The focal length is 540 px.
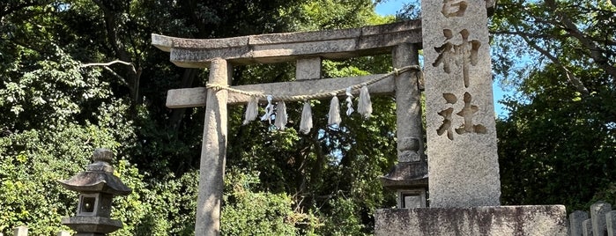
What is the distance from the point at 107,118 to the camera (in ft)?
31.3

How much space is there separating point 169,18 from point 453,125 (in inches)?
312

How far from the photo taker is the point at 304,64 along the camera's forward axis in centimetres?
723

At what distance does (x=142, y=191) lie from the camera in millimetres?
9188

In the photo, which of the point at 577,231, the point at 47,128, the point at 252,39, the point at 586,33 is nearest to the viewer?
the point at 577,231

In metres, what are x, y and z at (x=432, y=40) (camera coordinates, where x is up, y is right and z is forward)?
(0.50, 0.80, 3.47)

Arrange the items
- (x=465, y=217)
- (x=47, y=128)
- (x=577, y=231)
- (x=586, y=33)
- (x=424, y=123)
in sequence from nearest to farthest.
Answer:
(x=465, y=217), (x=577, y=231), (x=47, y=128), (x=586, y=33), (x=424, y=123)

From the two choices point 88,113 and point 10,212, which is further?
point 88,113

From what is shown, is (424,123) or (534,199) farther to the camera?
(424,123)

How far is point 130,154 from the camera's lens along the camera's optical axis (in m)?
9.67

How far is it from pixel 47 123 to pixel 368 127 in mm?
6773

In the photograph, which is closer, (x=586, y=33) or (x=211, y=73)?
(x=211, y=73)

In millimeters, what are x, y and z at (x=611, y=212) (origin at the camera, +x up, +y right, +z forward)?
(-729, 2333, 4152)

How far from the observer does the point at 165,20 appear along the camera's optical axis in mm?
10070

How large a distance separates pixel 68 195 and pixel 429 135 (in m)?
6.97

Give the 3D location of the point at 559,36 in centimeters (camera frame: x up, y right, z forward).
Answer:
(159, 490, 1053)

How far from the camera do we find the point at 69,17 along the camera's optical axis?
10812 millimetres

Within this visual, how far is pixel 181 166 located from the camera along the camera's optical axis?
10.5 m

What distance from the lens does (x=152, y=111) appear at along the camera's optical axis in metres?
11.0

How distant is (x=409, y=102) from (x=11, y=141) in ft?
20.6

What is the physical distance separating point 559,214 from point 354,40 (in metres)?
4.59

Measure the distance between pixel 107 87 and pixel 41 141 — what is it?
155 cm

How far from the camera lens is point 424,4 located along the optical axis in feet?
11.7
